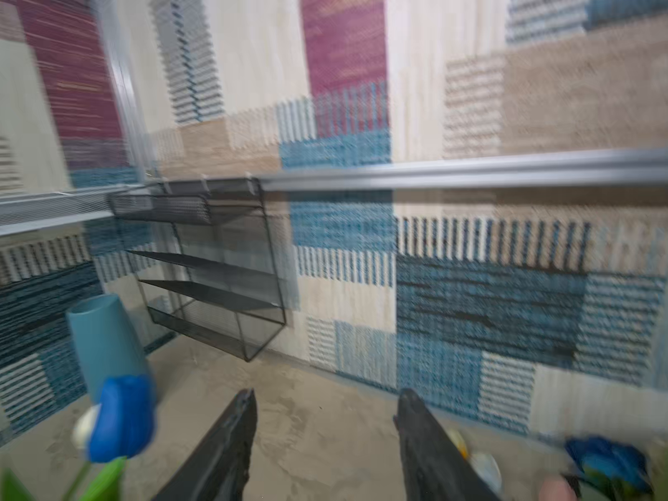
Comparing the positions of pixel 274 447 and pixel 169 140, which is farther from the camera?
pixel 169 140

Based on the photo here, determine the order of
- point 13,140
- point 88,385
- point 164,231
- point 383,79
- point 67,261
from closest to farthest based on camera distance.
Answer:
1. point 383,79
2. point 88,385
3. point 13,140
4. point 67,261
5. point 164,231

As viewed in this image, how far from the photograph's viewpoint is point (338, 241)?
534mm

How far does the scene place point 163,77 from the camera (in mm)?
600

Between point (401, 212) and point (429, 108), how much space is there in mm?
145

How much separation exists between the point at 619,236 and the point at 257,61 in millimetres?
574

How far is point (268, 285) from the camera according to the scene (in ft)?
2.092

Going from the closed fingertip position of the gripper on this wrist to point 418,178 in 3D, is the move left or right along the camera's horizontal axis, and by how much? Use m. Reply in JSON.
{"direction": "right", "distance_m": 0.117}

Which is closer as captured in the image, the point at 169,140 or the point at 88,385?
the point at 88,385

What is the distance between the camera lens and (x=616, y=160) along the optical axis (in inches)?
11.22

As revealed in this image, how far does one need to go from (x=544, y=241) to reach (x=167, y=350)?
2.701 feet

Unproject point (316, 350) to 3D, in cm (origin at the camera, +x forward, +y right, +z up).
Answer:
(63.3, -3.9, -20.9)

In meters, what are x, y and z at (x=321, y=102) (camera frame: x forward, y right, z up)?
(0.457, -0.021, 0.225)

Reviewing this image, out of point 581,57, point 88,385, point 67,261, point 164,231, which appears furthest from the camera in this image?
point 164,231

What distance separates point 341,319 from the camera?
58.1cm

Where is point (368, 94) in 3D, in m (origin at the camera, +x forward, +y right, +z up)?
(0.421, 0.050, 0.219)

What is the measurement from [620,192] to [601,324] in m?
0.162

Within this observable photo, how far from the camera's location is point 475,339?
0.463 metres

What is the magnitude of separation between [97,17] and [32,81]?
0.202 meters

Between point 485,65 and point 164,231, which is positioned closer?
point 485,65

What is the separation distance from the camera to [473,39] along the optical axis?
34.5cm

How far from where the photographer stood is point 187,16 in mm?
520

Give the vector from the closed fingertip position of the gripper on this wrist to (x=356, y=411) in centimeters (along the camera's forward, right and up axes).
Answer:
(40.7, 4.3, -21.6)

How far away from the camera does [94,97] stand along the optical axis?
24.45 inches

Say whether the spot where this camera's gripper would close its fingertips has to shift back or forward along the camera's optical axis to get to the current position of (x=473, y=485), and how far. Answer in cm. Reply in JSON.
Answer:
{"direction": "back", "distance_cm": 3.5}

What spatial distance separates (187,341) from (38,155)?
498mm

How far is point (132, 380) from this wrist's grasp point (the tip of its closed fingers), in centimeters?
14.2
